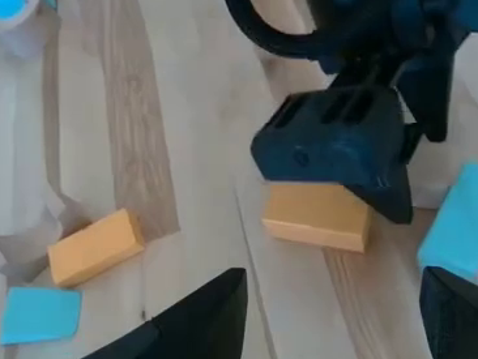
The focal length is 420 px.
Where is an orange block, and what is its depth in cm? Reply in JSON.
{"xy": [318, 219], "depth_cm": 24.2}
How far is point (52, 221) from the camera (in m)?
0.30
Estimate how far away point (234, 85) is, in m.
0.34
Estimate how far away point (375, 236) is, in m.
0.26
